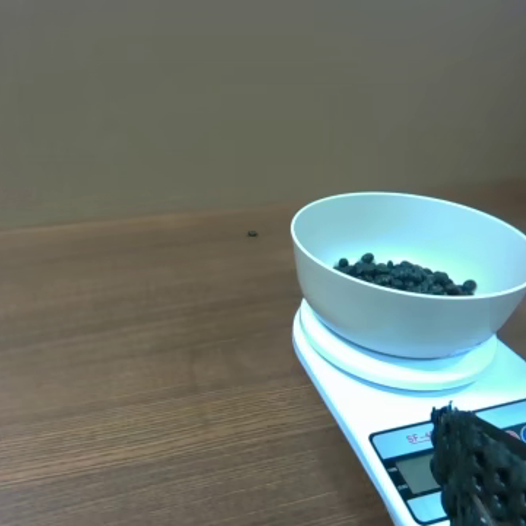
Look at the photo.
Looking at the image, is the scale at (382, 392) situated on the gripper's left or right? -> Right
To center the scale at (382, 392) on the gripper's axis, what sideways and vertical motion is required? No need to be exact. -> Right: 0.10 metres, down: 0.14 metres
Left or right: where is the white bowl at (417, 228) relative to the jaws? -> Right
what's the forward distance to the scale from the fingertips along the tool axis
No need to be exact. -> 0.17 metres
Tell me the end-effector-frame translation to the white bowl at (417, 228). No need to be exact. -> Right: 0.16 metres, down: 0.08 metres, forward: 0.30 metres
